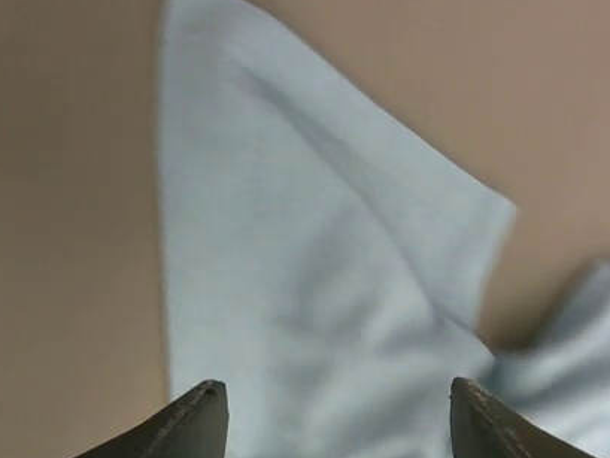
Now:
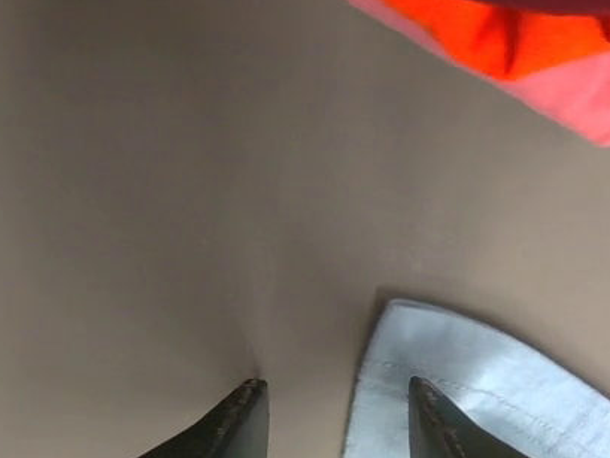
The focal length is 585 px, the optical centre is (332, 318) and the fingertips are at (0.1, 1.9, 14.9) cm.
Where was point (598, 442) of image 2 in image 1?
[387, 150]
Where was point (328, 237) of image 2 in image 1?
out of view
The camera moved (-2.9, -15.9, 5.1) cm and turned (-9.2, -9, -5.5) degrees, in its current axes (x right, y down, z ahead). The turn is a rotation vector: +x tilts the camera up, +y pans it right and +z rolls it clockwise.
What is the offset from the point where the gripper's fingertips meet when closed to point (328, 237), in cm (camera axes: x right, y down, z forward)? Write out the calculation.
Same point in image 1: out of view, so can't triangulate
Depth ≈ 13.8 cm
Right of the camera = (x − centre x) × depth ÷ focal length = (328 − 332) × 13.8 ÷ 585 = -0.1 cm
Down from the camera = (y − centre y) × depth ÷ focal length = (237 − 318) × 13.8 ÷ 585 = -1.9 cm
Offset = (right, down, depth) − fingertips = (-0.1, -1.9, 13.8) − (0.1, 1.9, 14.9) = (-0.2, -3.8, -1.1) cm
Would the fingertips close on that exact spot? no
